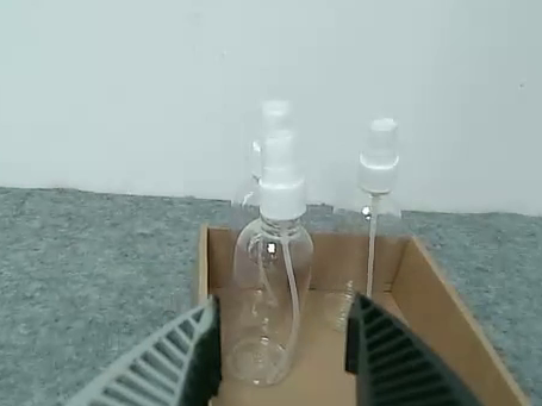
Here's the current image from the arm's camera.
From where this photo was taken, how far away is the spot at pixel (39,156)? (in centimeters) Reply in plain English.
From where the picture was taken, the spot at pixel (39,156) is about 55 cm away.
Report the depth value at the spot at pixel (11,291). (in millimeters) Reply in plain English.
The z-distance from the camera to the spot at pixel (11,291) is 396 mm.
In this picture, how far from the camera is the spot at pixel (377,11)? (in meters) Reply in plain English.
The estimated depth of the spot at pixel (377,11) from the camera is 0.50 m.
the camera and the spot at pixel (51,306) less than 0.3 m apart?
no
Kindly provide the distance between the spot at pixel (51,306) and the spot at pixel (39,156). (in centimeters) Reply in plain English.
The spot at pixel (51,306) and the spot at pixel (39,156) are 21 cm apart.
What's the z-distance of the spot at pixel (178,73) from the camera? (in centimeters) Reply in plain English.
Relative to the camera, the spot at pixel (178,73) sits at a depth of 52 cm.
